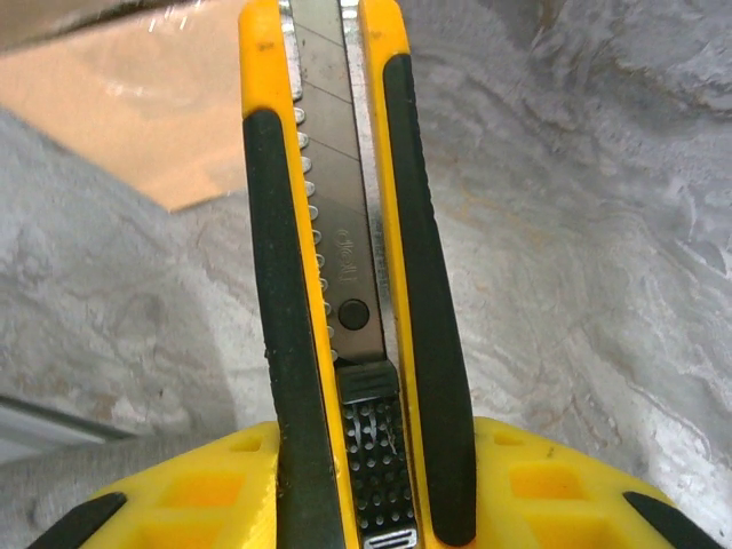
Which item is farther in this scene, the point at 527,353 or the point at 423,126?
the point at 423,126

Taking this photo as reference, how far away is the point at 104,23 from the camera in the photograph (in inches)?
5.41

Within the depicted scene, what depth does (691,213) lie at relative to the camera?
0.29m

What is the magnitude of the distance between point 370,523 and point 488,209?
250mm

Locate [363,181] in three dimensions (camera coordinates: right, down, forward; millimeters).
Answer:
(-1, -17, 81)

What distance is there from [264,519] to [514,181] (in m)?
0.28

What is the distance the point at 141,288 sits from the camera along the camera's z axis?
29.6 cm

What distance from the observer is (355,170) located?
0.264 feet

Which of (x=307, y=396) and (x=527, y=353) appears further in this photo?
(x=527, y=353)

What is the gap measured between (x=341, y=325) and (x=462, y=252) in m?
0.22

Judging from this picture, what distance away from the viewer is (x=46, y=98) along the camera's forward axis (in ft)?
0.53

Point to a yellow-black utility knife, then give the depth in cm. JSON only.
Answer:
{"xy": [343, 229], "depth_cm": 8.1}

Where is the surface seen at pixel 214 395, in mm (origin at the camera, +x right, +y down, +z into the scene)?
(-98, 77, 285)

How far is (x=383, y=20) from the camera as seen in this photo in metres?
0.07

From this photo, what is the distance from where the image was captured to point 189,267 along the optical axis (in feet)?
0.97

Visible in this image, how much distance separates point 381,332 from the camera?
0.08 metres

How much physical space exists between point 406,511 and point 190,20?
0.508 feet

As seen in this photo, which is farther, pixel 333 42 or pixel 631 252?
pixel 631 252
